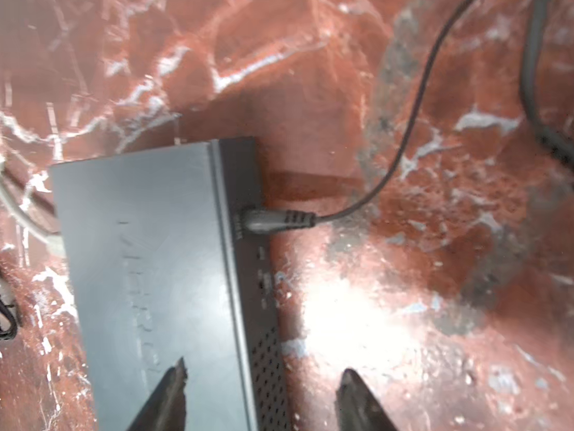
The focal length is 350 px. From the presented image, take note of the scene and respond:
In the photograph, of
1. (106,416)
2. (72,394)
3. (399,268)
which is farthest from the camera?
(72,394)

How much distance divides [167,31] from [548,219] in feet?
0.484

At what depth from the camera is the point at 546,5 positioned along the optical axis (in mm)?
90

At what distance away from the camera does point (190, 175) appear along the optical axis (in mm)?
119

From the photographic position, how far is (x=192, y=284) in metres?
0.131

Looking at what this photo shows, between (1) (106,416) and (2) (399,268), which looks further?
(1) (106,416)

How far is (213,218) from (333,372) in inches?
2.94

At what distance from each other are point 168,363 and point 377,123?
12.0 cm

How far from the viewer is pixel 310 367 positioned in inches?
5.84

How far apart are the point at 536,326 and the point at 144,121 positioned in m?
0.163

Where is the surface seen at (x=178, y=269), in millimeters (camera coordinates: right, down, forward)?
(-42, 19, 132)

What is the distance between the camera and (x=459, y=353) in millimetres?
122

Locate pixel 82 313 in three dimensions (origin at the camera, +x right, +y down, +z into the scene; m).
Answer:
(-0.101, 0.045, 0.168)

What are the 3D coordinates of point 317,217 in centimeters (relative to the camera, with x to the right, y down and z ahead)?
(0.9, 0.0, 12.1)

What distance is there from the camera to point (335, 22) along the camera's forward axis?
11.2cm

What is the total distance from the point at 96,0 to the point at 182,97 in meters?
0.068

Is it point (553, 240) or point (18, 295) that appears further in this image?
point (18, 295)

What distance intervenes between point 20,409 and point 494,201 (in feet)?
1.211

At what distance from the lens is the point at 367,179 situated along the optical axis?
120mm

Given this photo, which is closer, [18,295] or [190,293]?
[190,293]

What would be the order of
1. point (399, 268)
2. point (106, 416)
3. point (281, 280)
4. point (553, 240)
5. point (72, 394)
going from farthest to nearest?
point (72, 394) → point (106, 416) → point (281, 280) → point (399, 268) → point (553, 240)

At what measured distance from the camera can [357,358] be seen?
5.44 inches

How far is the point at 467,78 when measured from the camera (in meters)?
0.101
